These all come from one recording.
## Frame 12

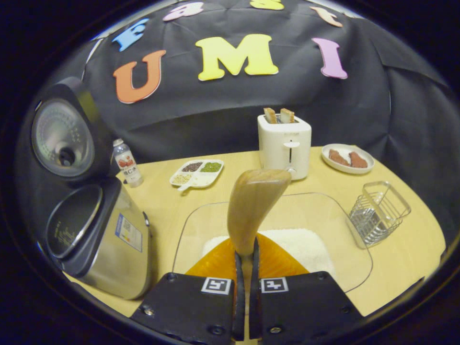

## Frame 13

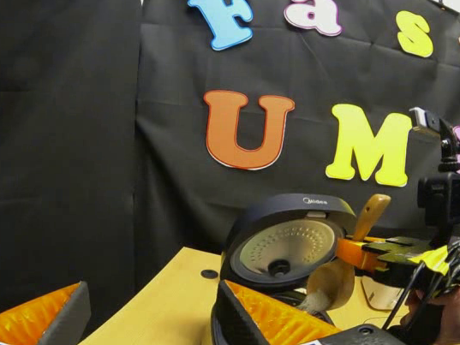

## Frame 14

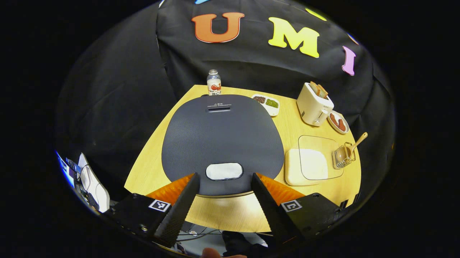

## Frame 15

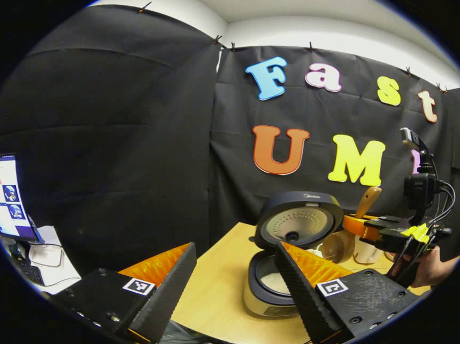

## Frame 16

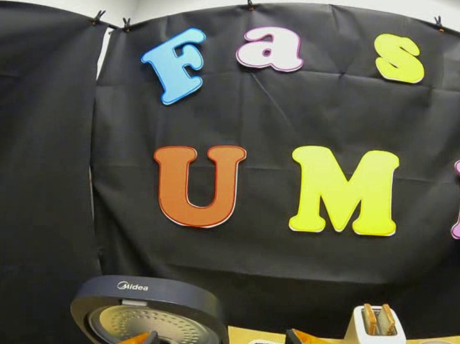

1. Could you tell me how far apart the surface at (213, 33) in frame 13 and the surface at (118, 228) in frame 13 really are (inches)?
36.1
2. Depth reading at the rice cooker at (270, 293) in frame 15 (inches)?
10.9
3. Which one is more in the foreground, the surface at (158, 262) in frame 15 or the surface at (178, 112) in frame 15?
surface at (158, 262) in frame 15
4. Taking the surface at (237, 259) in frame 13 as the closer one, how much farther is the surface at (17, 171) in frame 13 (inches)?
5.1
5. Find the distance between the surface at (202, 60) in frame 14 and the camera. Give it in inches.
22.9
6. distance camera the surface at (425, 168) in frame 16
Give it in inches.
26.3
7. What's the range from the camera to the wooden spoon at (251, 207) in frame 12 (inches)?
3.4
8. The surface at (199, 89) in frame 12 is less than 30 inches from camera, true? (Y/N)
Y.
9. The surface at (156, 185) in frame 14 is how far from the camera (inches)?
11.0
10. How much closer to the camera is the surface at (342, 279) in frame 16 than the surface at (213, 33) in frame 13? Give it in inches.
8.1
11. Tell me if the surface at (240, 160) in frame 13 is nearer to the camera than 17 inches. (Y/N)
N.
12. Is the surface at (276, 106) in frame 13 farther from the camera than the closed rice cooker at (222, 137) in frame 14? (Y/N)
Y.
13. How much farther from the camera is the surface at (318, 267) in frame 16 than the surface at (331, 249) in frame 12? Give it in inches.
21.4
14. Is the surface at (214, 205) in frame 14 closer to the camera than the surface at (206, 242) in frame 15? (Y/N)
Y.
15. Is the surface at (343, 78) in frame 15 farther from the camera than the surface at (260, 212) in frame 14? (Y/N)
Y.
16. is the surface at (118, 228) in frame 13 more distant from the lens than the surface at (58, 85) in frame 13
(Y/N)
Y.
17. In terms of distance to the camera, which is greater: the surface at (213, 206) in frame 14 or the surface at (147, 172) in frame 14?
surface at (147, 172) in frame 14
